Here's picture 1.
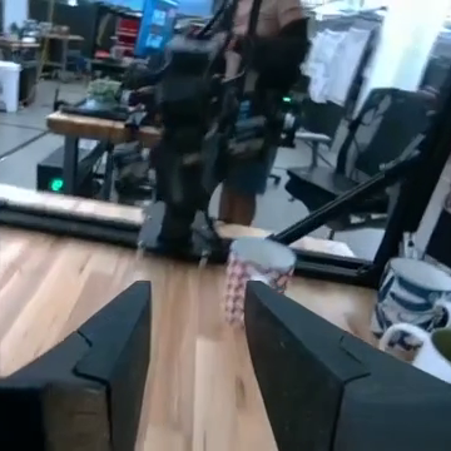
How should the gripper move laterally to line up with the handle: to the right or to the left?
Right
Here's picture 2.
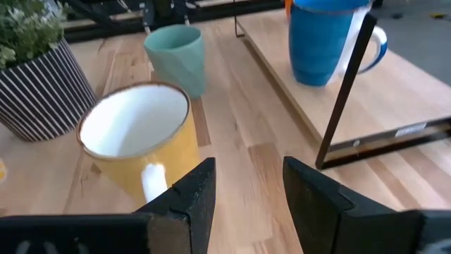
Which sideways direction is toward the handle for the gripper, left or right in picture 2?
Left
